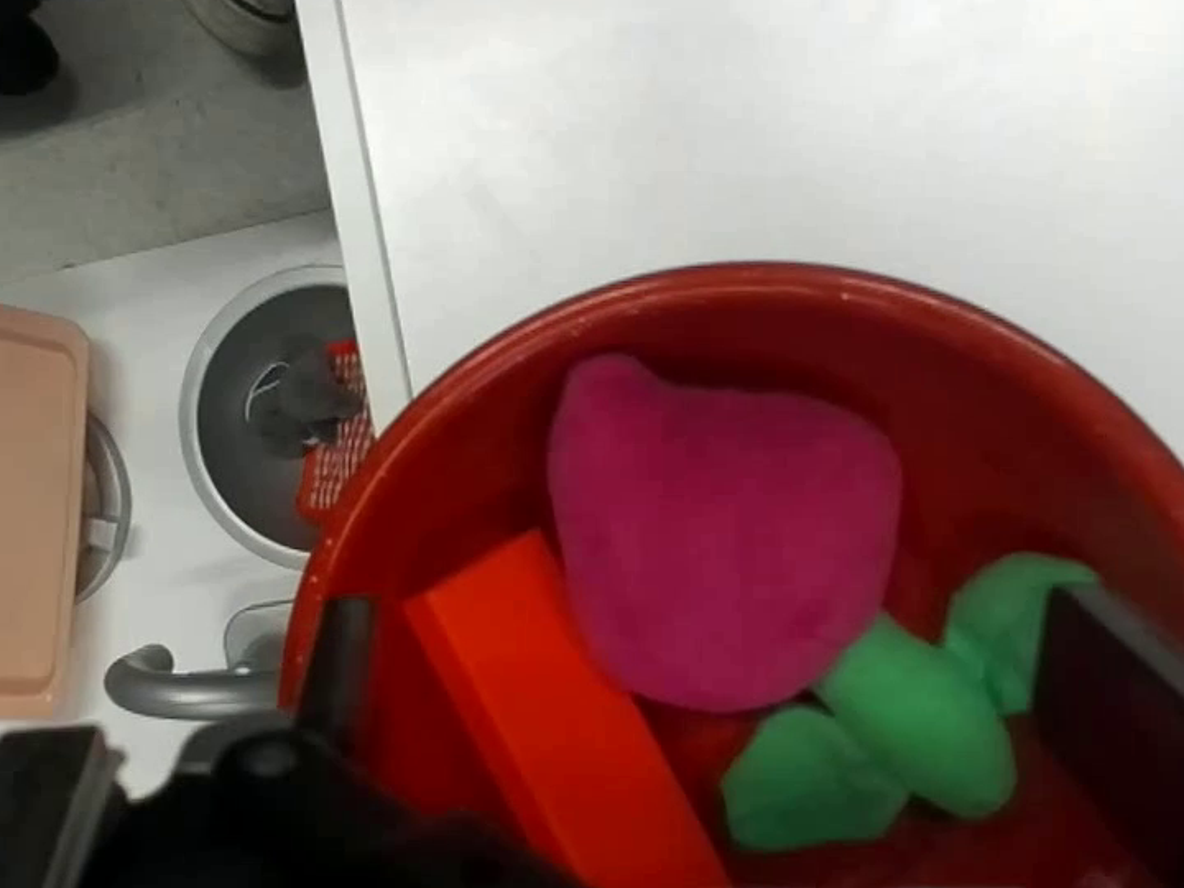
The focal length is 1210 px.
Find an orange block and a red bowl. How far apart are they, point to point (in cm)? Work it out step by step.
Orange block: pixel (581, 740), depth ≈ 21.9 cm
Red bowl: pixel (763, 286), depth ≈ 19.8 cm
Difference across the image ≈ 8.4 cm
Depth difference = 21.9 - 19.8 = 2.1 cm
Total distance = sqrt(difference across the image^2 + depth difference^2) = sqrt(8.4^2 + 2.1^2) = 8.7 cm
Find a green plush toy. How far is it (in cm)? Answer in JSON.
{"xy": [920, 717], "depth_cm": 21.6}
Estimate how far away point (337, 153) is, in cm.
25.9
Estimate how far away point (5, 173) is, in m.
1.142
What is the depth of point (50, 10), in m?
1.120
